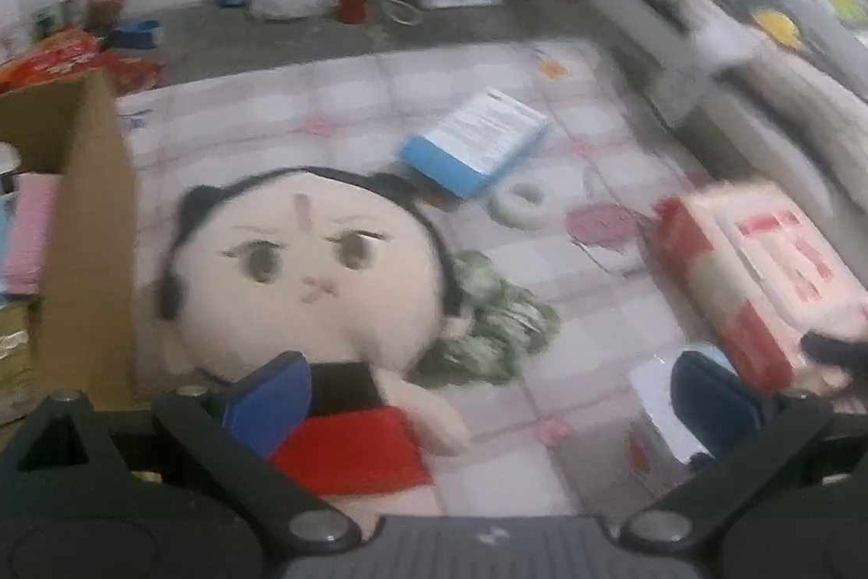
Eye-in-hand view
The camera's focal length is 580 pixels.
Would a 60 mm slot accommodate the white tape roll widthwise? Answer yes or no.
yes
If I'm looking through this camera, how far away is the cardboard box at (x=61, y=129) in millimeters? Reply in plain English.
It's roughly 351 mm from the lens.
